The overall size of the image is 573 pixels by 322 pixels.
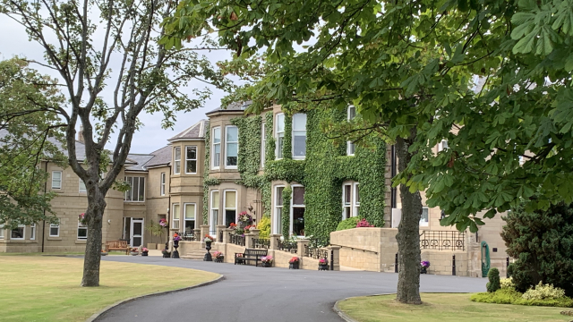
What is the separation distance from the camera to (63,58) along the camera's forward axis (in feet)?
60.1

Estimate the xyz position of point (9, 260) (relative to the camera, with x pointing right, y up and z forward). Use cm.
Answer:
(-1457, -525, 3291)

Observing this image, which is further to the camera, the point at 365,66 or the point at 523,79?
the point at 365,66

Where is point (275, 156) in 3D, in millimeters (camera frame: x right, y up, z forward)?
(-648, 233, 36250)

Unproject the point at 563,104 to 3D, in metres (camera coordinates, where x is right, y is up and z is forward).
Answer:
(2.23, 0.46, 5.04)

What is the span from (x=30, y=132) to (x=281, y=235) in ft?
42.8

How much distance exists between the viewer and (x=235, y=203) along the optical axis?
40.1 metres

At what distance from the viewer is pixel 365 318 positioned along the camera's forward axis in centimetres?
1248

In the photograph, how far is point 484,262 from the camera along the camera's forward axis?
2680 centimetres

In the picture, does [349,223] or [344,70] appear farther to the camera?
[349,223]

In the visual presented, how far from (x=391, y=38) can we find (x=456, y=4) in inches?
80.2

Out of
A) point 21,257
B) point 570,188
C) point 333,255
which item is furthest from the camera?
point 21,257

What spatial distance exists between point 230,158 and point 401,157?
85.7ft

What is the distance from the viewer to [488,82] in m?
11.3

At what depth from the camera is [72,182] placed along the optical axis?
4831 centimetres

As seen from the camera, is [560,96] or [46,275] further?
[46,275]

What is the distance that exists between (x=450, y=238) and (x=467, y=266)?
6.07ft

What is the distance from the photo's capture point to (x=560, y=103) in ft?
16.8

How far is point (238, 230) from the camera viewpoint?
36.1 m

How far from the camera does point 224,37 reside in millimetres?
8297

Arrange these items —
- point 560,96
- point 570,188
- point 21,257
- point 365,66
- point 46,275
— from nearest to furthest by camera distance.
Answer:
point 560,96
point 570,188
point 365,66
point 46,275
point 21,257

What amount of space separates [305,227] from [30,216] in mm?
16310

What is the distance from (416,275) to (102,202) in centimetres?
970
